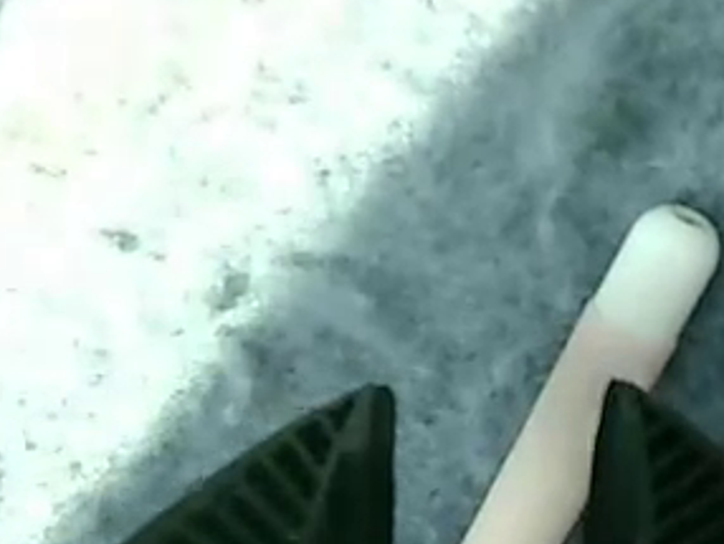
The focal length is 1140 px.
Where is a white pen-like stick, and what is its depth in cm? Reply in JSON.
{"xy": [634, 320], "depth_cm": 13.9}
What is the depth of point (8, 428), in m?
0.163
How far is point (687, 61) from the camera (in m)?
0.136
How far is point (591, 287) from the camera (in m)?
0.147
